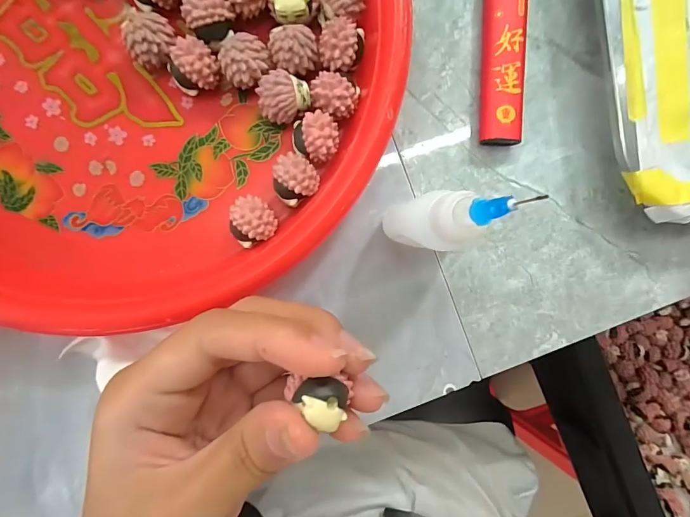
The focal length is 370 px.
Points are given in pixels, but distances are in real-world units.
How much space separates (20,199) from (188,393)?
0.12 m

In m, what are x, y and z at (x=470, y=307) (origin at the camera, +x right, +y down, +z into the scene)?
(0.059, 0.023, 0.174)

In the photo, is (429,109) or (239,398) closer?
(239,398)

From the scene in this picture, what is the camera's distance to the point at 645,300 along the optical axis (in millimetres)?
178

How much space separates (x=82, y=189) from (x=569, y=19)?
234mm

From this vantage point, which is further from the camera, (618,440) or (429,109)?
(618,440)

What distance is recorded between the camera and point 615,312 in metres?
0.18

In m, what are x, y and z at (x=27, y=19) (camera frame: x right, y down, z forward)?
(-0.138, -0.104, 0.161)

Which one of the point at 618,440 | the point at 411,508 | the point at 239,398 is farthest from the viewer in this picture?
the point at 618,440

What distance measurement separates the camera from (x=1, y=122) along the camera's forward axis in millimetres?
160

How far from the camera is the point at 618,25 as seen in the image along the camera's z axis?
15.2 centimetres

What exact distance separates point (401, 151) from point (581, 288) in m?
0.11

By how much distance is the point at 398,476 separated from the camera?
28.6 cm

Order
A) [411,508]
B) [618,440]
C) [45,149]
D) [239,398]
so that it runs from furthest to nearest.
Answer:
1. [618,440]
2. [411,508]
3. [45,149]
4. [239,398]

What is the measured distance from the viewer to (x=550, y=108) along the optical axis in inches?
6.82

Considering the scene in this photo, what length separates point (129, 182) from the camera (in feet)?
0.54

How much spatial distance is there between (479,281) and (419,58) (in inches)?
4.18

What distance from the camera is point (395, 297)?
17.2 cm

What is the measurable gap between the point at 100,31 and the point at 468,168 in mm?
172

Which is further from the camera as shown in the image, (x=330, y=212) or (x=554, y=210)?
(x=554, y=210)

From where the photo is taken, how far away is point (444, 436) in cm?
30.7

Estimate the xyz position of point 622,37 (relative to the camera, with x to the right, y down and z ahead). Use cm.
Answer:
(11.4, -9.1, 15.2)

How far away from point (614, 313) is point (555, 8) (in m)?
0.15
